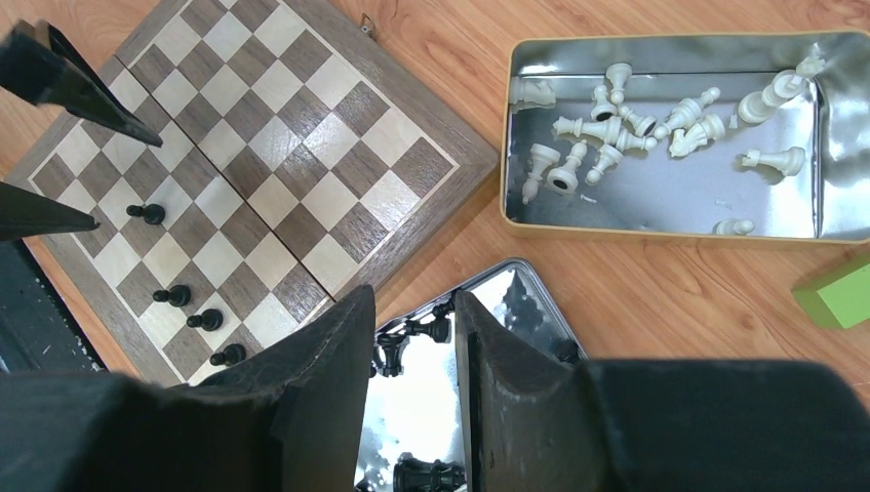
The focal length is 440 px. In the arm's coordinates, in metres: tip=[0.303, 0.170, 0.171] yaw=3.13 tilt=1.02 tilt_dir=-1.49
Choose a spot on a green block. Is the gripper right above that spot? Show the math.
Green block: at (836, 293)
Spot straight below the gripper: (459, 300)
Offset right in the picture ~ 0.210 m
Offset up in the picture ~ 0.002 m
Picture right, in the arm's axes = (cos(yaw), sin(yaw)) = (cos(3.13), sin(3.13)) = (-1.000, 0.012)
Picture up, in the arm's axes = (-sin(yaw), cos(yaw)) = (-0.012, -1.000)
Move = offset right * picture right + offset up * picture up = 0.210 * (-1.000, 0.012) + 0.002 * (-0.012, -1.000) = (-0.210, 0.001) m
New position = tip + move = (0.303, 0.170) + (-0.210, 0.001) = (0.093, 0.171) m
Length of the move = sqrt((-0.210)**2 + 0.001**2) = 0.210 m
Lined up (within 0.02 m)? 0.210 >= 0.02, so no
